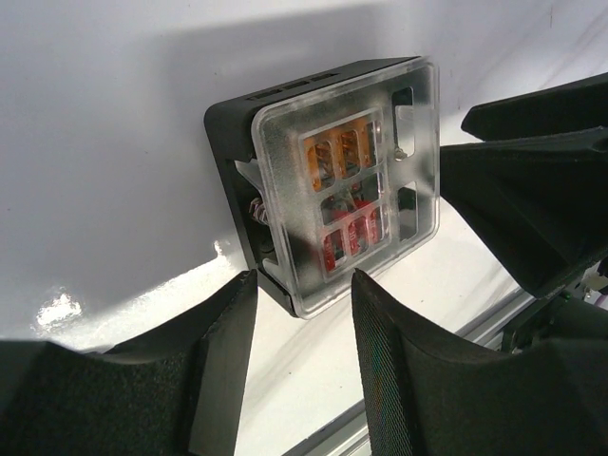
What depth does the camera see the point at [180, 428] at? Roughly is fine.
Its depth is about 0.07 meters.

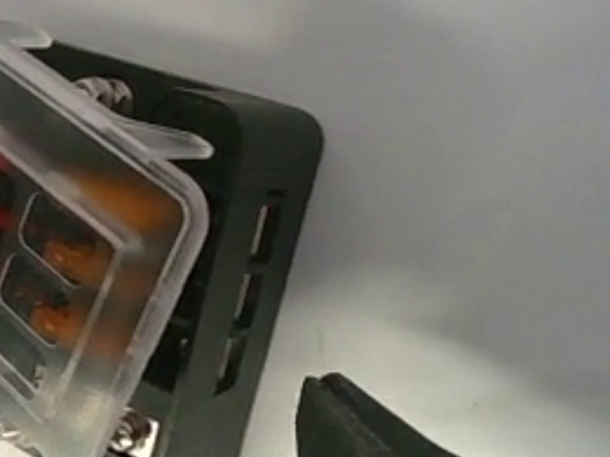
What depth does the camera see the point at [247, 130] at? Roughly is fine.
Its depth is about 0.15 meters.

